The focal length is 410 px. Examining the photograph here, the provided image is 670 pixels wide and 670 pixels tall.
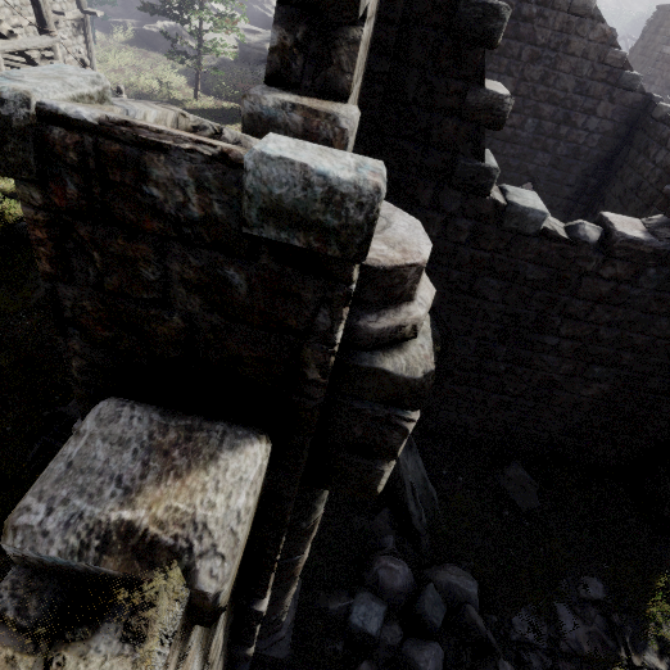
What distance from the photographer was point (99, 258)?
5.29 feet

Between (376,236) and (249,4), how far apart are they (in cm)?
4491

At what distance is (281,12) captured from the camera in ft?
8.97

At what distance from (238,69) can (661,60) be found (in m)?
28.5

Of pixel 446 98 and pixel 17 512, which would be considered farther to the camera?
pixel 446 98

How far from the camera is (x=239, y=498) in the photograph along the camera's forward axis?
1628 millimetres

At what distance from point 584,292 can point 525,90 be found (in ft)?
30.9

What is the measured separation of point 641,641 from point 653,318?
6.23 m

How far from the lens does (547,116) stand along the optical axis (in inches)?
528

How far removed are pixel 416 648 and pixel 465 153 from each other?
7721 mm

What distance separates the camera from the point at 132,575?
1.42m

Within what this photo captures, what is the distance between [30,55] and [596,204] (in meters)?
18.3

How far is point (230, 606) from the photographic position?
3659 millimetres

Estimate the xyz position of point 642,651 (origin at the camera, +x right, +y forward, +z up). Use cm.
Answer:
(584, 820, -597)

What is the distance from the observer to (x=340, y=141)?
2.69m

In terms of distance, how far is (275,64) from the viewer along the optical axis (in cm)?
285

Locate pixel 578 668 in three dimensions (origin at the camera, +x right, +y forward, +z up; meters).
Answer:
(4.39, 7.81, -5.97)

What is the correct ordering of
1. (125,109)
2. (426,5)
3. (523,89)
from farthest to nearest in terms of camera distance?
(523,89)
(426,5)
(125,109)

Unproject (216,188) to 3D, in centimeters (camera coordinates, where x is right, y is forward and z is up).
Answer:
(-40, 136, 50)

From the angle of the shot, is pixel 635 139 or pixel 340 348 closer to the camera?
pixel 340 348

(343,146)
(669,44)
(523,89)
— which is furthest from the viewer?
(669,44)

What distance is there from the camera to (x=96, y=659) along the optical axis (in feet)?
4.39

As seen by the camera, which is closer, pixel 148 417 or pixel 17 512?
pixel 17 512
